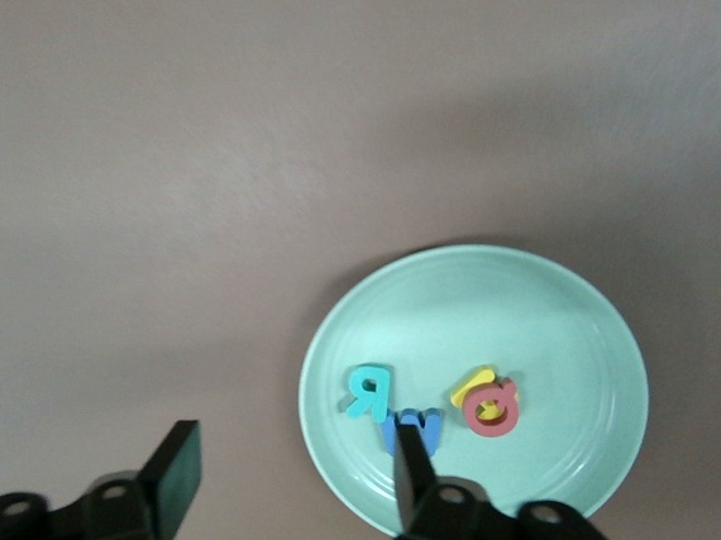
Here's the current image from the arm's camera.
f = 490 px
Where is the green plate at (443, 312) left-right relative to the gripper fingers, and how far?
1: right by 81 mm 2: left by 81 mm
1
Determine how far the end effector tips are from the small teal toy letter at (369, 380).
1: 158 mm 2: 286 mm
1
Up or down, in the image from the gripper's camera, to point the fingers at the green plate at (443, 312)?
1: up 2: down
1
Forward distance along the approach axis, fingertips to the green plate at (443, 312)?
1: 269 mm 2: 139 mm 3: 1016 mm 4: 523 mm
2
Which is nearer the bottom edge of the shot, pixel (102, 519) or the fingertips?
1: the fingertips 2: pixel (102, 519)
2
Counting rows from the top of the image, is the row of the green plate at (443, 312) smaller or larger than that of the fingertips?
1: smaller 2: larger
1
